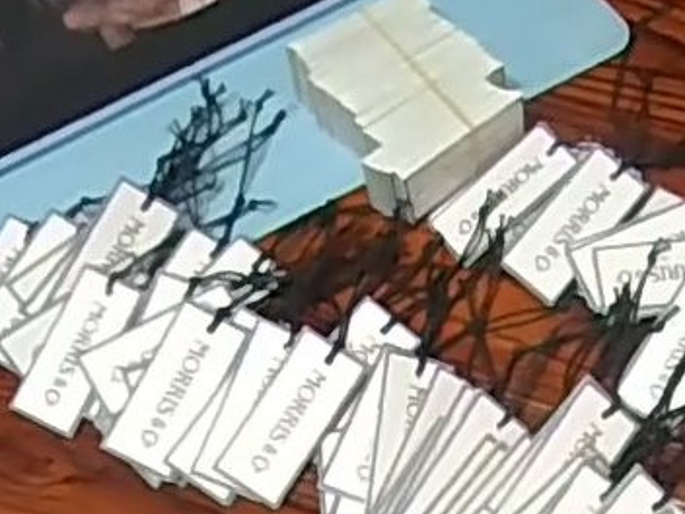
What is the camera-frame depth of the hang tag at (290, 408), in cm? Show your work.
Edges: (332, 348), (240, 492)
Actual span across the view ≈ 5.8 cm
Span in pixels = √((332 − 240)² + (492 − 348)²) = 171 px
Focal length ≈ 1110 px
Distance from the camera = focal length × actual span ÷ span in pixels = 1110 × 5.8 ÷ 171 = 37.6 cm
